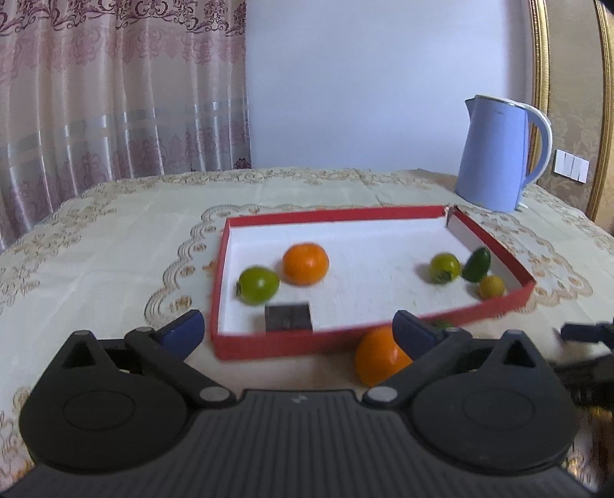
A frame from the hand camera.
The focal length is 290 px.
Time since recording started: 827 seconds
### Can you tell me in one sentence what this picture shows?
A robot gripper's dark fingers are in front of a table with a patterned cloth, where a shallow red-edged tray holds several fruit-like items and a blue pitcher stands behind it.

### Check which of the red tray at x=499, y=307 and the spot at x=395, y=31 is farther from the camera.
spot at x=395, y=31

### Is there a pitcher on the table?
Yes, there is.

### Is the spot at x=398, y=64 or is the spot at x=315, y=100 the farther one from the camera?
spot at x=315, y=100

### What distance is the spot at x=388, y=368 from the camera at, in meters? Digits only.
0.159

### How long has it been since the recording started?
It has been 827 seconds since the recording started.

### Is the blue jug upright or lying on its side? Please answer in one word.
Upright

